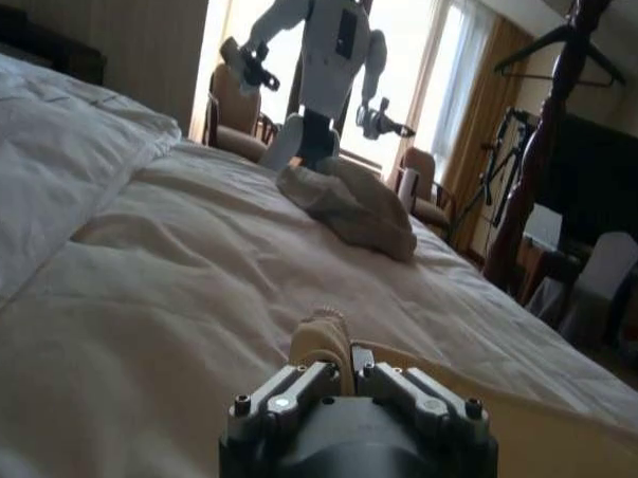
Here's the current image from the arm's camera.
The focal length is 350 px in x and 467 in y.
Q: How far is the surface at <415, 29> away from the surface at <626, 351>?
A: 3.63 metres.
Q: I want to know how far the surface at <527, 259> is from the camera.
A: 3.05 metres.
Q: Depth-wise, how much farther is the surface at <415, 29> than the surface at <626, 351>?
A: 0.96 metres.
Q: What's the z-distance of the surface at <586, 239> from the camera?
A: 3.67 metres.
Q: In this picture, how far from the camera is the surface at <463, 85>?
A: 4.57 metres.
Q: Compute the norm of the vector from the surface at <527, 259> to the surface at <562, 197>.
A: 1.19 metres.
